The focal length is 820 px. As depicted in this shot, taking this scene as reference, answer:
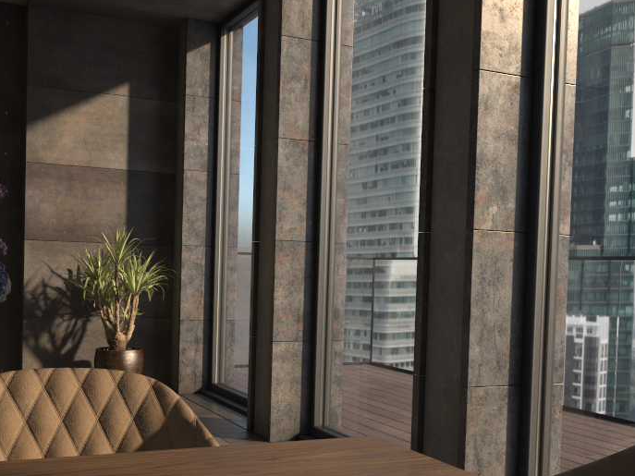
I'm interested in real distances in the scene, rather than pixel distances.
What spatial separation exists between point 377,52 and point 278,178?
36.8 inches

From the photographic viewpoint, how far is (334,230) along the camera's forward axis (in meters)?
4.81

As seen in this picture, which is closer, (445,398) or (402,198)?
(445,398)

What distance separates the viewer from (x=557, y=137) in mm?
3162

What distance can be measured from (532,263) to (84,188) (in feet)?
14.2

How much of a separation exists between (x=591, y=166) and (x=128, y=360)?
413 cm

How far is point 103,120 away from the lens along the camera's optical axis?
21.8 feet

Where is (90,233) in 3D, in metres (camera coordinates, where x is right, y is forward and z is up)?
(-1.83, 6.56, 0.03)

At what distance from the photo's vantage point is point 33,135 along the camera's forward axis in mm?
6394

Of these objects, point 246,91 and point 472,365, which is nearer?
point 472,365

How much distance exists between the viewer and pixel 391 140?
4.27 metres

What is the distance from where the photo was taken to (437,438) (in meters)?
3.30

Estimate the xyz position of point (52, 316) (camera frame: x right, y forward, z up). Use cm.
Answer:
(-210, 641, -62)

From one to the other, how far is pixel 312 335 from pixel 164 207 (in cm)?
245

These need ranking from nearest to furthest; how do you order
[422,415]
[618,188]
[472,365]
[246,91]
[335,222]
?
[618,188]
[472,365]
[422,415]
[335,222]
[246,91]

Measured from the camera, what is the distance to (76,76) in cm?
655

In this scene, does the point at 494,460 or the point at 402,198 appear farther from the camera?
the point at 402,198

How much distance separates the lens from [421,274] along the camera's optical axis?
341 cm

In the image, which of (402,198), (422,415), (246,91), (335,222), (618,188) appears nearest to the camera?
(618,188)

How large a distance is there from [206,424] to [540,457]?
2.69 meters

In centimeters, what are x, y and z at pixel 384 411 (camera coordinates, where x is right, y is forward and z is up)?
(35, 420, -90)

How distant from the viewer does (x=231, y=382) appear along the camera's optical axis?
246 inches

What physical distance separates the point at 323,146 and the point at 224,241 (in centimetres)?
189
